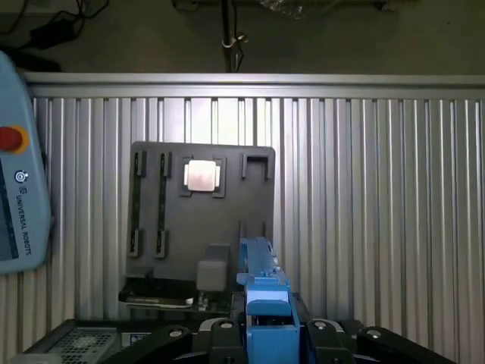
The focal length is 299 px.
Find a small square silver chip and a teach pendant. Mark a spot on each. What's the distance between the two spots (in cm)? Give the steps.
Small square silver chip: at (202, 176), depth ≈ 41.2 cm
Teach pendant: at (19, 168), depth ≈ 38.7 cm
Gap across the image ≈ 23.9 cm
Depth gap = 41.2 - 38.7 = 2.5 cm
Straight-line distance = sqrt(gap across the image^2 + depth gap^2) = sqrt(23.9^2 + 2.5^2) = 24.0 cm
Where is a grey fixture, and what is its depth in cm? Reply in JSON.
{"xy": [175, 220], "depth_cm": 42.0}
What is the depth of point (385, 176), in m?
0.440
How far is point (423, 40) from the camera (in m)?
1.306
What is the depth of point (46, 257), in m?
0.417
